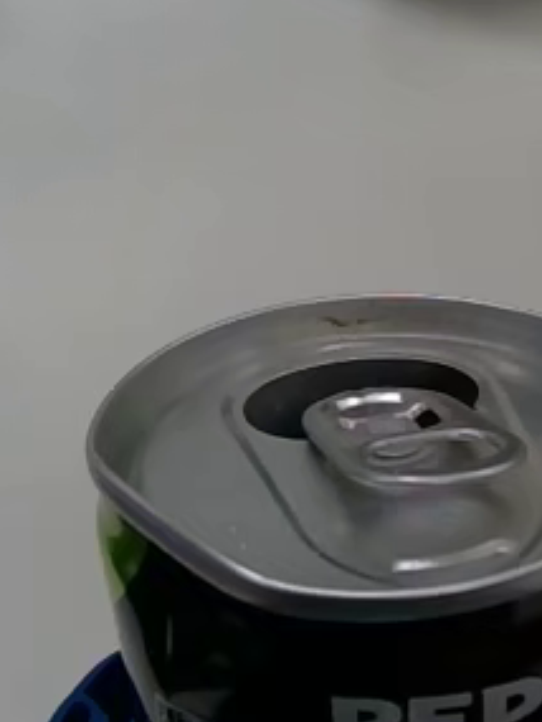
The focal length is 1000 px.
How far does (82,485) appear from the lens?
25.9 centimetres

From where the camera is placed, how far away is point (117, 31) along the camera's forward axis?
517mm

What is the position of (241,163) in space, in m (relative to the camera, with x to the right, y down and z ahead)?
(-0.011, -0.076, 0.381)

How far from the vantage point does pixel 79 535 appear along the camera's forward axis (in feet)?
0.81

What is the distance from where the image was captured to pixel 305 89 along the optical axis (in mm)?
425

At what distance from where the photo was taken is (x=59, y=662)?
8.58 inches

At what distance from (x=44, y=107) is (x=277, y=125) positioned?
11.6 cm

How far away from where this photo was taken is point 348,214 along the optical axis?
34.0 centimetres

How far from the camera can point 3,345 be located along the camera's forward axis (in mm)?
313

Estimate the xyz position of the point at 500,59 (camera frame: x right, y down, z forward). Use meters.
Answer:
(0.098, -0.130, 0.416)

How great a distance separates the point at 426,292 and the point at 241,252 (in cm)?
6.8

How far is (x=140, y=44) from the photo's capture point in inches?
19.63

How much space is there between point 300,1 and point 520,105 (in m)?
0.18

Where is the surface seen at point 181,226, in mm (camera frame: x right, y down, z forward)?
(-31, -47, 353)

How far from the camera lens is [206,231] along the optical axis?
0.35 m
